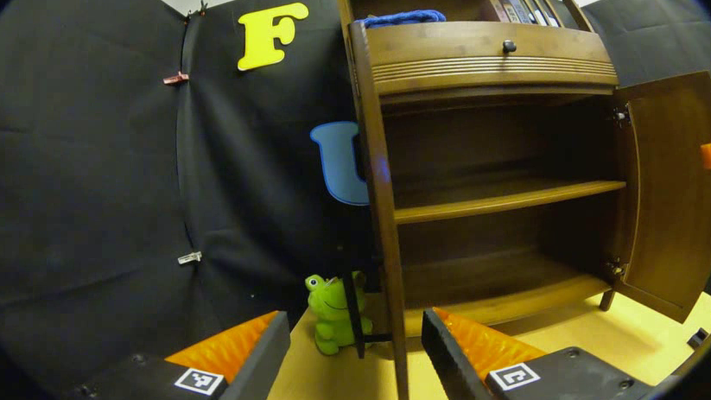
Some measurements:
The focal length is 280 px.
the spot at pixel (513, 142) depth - 69.3 cm
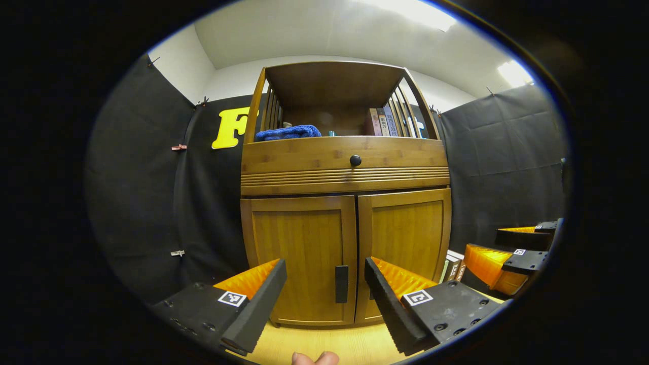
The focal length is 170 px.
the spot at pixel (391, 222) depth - 36.2 cm
